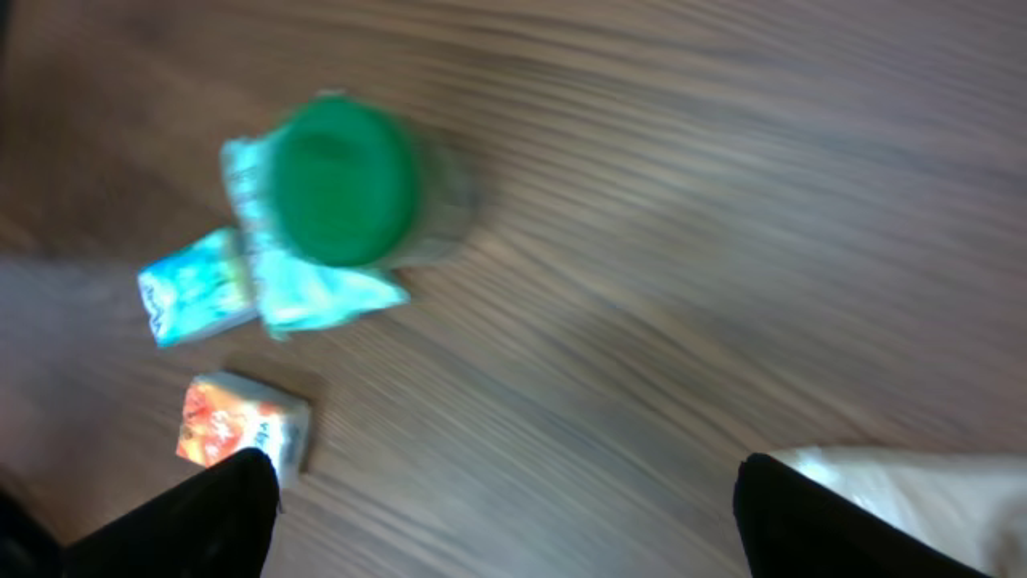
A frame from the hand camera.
What is the depth value of the green cap?
Options: 19.5 centimetres | 29.8 centimetres
Answer: 19.5 centimetres
Width of the green cap greater than 10 centimetres?
Options: Yes | No
Answer: No
